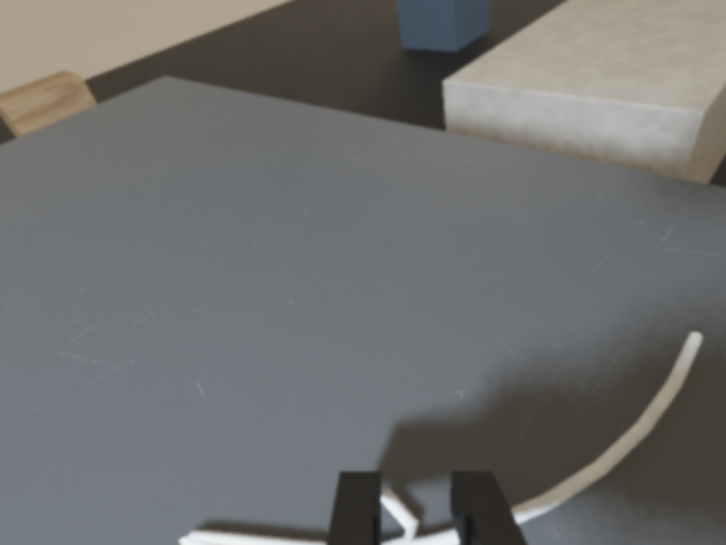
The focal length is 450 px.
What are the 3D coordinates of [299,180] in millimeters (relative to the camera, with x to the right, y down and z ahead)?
(-45, -66, 323)

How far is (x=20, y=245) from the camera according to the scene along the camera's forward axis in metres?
0.327

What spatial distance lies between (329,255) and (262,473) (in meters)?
0.122

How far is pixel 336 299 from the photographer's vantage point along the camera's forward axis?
224mm

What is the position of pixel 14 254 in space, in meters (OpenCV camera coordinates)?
(-0.240, -0.013, 0.319)

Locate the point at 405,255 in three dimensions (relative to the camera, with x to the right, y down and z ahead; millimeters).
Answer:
(23, -9, 239)

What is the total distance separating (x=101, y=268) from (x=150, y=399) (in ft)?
0.412

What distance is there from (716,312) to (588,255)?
0.183ft

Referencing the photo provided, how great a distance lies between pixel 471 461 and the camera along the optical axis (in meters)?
0.152

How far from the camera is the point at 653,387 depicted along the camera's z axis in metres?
0.158

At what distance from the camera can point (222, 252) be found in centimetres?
27.4

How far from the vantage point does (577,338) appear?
0.180m

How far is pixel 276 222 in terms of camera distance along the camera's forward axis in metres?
0.287

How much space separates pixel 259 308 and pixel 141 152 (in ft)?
0.892

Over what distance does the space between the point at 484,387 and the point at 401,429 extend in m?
0.036

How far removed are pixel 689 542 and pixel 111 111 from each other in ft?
2.012

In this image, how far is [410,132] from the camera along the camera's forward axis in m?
0.347

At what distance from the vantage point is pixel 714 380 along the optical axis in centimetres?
15.5
